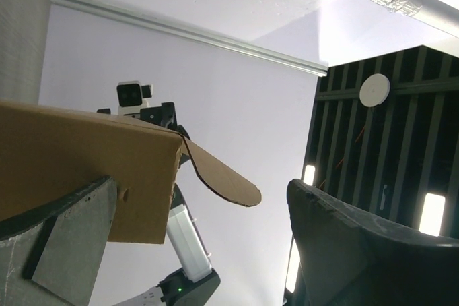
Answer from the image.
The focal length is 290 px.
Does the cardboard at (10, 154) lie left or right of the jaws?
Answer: Left
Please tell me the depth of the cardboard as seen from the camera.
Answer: Approx. 5.0in
